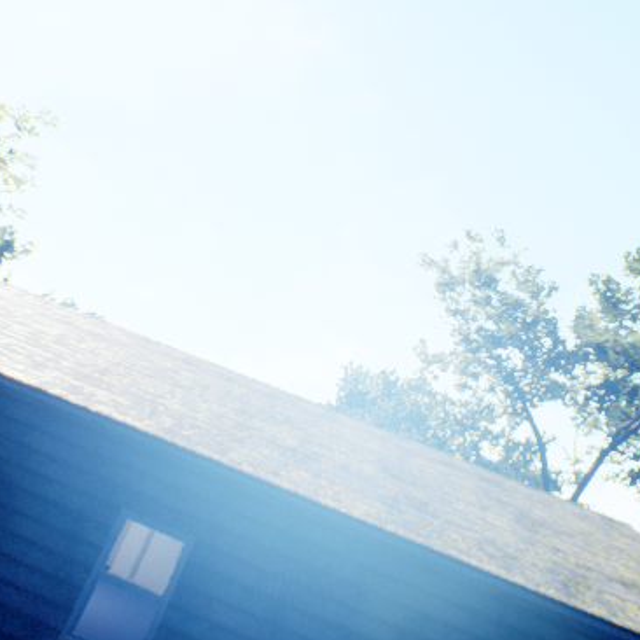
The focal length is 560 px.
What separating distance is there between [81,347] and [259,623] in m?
5.36

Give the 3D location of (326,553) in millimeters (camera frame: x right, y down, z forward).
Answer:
(82, 2976, 7064)

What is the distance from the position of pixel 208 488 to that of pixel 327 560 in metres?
1.78

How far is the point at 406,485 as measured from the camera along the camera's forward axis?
322 inches

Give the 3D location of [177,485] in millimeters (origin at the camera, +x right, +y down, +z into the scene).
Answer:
(-1863, 2190, 7332)

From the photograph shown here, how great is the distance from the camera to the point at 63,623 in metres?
6.75

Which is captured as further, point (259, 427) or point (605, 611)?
point (259, 427)

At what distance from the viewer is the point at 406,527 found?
623cm

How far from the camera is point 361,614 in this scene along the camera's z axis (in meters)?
6.83

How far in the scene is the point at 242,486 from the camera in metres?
7.33

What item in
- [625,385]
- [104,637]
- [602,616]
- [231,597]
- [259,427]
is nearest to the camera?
[602,616]

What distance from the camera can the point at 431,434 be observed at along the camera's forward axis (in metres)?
51.8

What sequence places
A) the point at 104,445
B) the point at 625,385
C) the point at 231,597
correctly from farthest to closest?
1. the point at 625,385
2. the point at 104,445
3. the point at 231,597

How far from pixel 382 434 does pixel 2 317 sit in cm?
757

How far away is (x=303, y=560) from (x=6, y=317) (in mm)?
6594

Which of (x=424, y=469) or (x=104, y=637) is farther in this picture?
(x=104, y=637)

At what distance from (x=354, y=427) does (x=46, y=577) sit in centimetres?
623

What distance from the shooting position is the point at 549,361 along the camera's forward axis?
26.6m

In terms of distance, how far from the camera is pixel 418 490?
8.15 m

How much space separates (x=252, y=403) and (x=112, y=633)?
552cm

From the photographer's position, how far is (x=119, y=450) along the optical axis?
7.48 m

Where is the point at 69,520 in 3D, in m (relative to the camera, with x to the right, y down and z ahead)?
(-3.20, 2.59, 7.16)

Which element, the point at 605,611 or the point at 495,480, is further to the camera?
the point at 495,480
